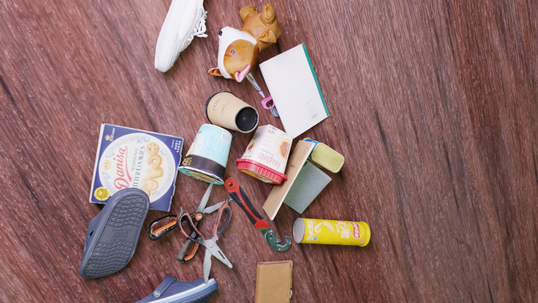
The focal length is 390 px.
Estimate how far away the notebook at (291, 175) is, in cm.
97.1
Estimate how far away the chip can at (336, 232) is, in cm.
108.8
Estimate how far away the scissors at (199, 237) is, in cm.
95.3
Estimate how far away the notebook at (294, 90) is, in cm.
99.5
